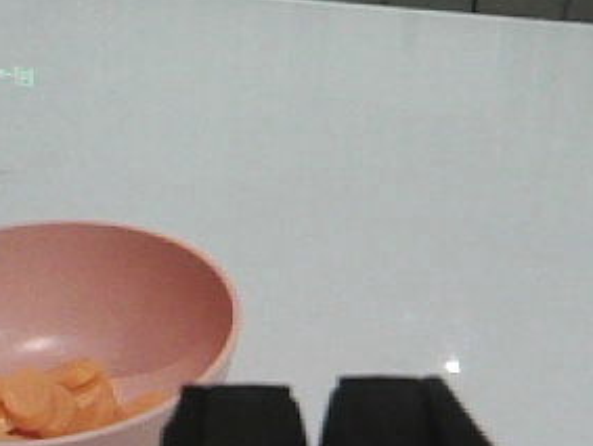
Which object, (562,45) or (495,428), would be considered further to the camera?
(562,45)

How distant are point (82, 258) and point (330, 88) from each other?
13.19 inches

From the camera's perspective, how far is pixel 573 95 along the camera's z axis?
72.5 centimetres

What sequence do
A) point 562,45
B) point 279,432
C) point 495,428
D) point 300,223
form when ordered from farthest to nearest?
point 562,45 → point 300,223 → point 495,428 → point 279,432

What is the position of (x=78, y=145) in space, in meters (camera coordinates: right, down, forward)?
(-0.130, -0.046, 0.612)

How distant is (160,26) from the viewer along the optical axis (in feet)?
2.690

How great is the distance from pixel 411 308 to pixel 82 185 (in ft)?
0.670

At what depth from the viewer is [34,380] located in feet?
1.273

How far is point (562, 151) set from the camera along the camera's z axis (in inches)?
25.15

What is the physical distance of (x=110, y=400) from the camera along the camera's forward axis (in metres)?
0.380

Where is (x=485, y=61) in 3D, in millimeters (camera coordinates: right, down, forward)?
(144, -123, 784)

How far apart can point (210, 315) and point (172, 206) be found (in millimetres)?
175

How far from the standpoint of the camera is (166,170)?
589 millimetres

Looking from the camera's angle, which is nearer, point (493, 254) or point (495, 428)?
point (495, 428)

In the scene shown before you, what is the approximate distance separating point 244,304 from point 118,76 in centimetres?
30.1

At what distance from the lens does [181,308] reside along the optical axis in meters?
0.401

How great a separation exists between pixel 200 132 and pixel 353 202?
125 millimetres

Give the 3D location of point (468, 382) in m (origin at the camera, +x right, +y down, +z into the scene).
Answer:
(0.071, 0.065, 0.428)

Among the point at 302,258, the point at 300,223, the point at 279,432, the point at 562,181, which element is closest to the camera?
the point at 279,432

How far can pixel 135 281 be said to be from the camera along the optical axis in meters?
0.413

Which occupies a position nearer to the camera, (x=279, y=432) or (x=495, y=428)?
(x=279, y=432)

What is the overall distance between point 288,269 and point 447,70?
1.040 ft

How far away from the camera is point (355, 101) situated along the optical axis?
698mm
